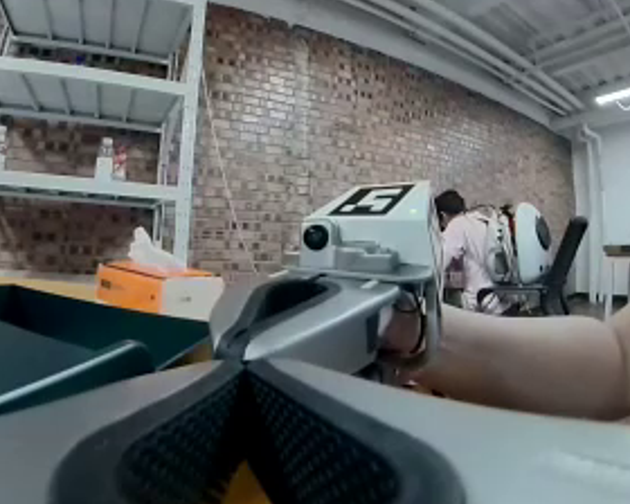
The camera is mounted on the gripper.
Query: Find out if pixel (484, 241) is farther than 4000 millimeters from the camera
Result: No
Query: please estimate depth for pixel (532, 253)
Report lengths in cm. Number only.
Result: 165.2
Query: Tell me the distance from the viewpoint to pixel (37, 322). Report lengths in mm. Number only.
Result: 351
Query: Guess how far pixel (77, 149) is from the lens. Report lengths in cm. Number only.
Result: 141.3
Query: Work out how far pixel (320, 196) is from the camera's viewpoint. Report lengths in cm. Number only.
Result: 233.3
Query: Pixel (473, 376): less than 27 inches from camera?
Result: Yes
